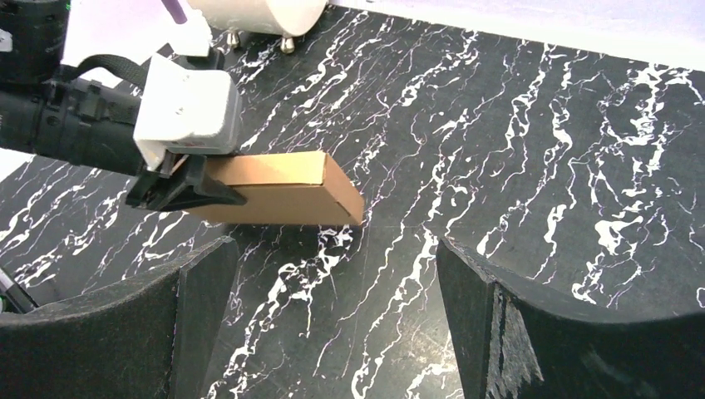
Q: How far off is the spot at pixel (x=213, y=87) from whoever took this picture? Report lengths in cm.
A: Roughly 19.1cm.
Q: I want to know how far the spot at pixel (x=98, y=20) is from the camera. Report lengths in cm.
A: Roughly 68.0cm.
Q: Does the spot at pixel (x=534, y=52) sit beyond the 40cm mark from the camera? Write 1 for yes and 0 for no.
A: 1
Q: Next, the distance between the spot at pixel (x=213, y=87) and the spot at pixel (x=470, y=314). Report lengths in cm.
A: Roughly 16.7cm.
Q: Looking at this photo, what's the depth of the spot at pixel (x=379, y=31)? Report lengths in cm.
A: Roughly 64.6cm.
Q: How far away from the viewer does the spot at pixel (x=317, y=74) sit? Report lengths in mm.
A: Roughly 613mm.
